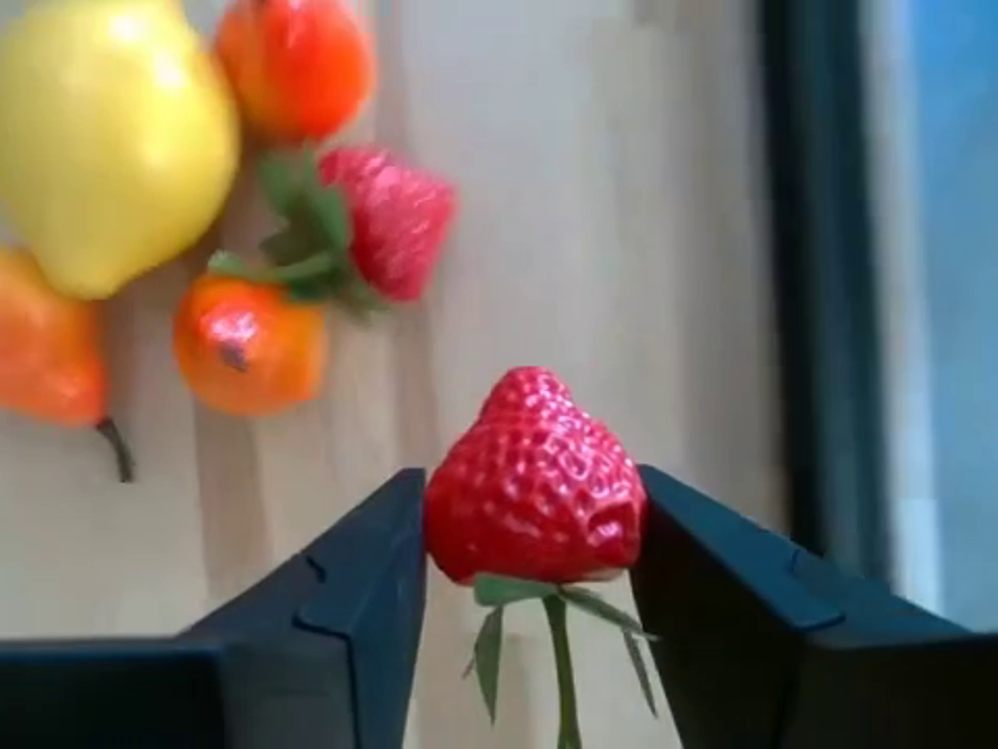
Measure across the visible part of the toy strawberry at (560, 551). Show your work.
True size ≈ 2.3 cm
Endpoints: (472, 585), (643, 521)
Apparent size = sqrt((643 - 472)^2 + (585 - 521)^2) = 183 px
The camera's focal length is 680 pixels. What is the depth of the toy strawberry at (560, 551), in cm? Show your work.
Depth = focal length * true size / apparent size = 680 * 2.3 / 183 = 8.5 cm
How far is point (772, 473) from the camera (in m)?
0.172
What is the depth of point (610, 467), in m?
0.088
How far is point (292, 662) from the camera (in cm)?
4.6
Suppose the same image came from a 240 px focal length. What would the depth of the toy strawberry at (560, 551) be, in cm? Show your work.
Depth = focal length * true size / apparent size = 240 * 2.3 / 183 = 3.0 cm
